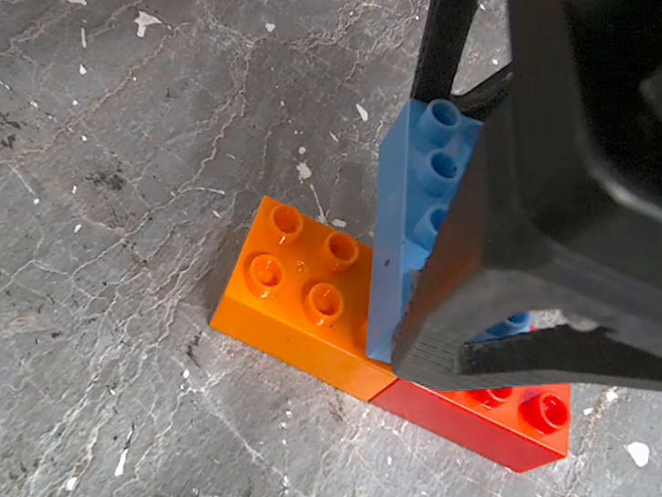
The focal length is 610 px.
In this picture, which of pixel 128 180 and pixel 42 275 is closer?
pixel 42 275

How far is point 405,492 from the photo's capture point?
163 mm

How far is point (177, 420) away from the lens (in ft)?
0.49

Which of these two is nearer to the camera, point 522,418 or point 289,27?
point 522,418

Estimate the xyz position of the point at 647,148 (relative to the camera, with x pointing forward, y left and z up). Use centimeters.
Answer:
(6.7, -3.1, 0.9)

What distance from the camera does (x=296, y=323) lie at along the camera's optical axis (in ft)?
0.50

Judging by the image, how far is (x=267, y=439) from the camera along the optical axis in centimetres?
15.5

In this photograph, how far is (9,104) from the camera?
0.17m

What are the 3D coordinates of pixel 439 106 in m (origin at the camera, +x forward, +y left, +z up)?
(0.167, -0.027, 0.034)

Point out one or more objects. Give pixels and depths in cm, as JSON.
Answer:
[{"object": "orange brick", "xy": [295, 291], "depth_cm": 15.6}, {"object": "red brick", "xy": [511, 426], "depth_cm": 16.4}]

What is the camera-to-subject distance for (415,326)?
0.380ft

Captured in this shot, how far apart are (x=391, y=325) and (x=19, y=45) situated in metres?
0.14

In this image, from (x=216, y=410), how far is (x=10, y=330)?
55 mm

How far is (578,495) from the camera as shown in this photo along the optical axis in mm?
184

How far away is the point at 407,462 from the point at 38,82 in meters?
0.15

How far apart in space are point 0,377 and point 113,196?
0.190ft

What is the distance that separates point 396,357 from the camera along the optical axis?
133mm

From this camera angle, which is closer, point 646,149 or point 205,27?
point 646,149
